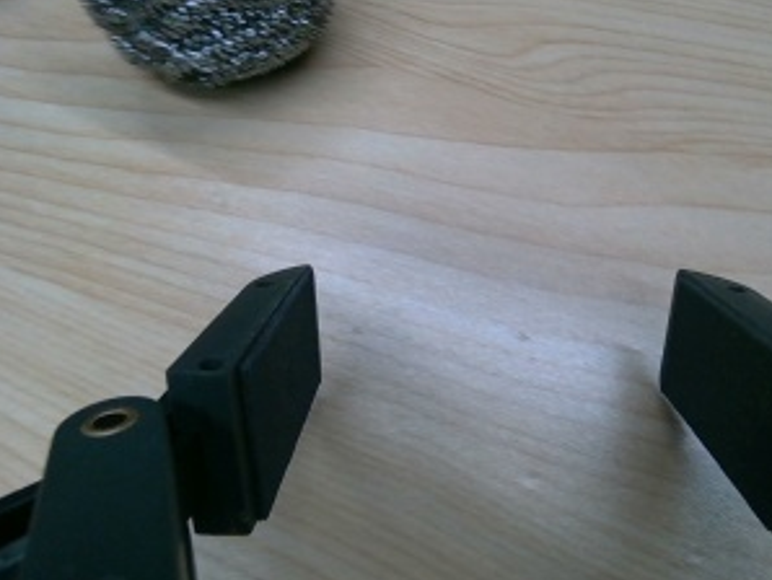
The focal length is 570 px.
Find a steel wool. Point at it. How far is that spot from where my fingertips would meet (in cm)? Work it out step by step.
Where the fingertips would meet: pixel (489, 319), depth ≈ 11.2 cm
Steel wool: pixel (205, 22), depth ≈ 12.3 cm
Forward = object depth - fingertip depth = 12.3 - 11.2 = 1.1 cm
Right of the fingertips ≈ -6.1 cm
Down from the fingertips ≈ -6.5 cm
Distance = sqrt(forward^2 + right^2 + down^2) = sqrt(1.1^2 + (-6.1)^2 + (-6.5)^2) = 9.0 cm
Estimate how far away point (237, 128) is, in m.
0.144
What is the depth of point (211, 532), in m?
0.069
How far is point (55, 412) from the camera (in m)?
0.112
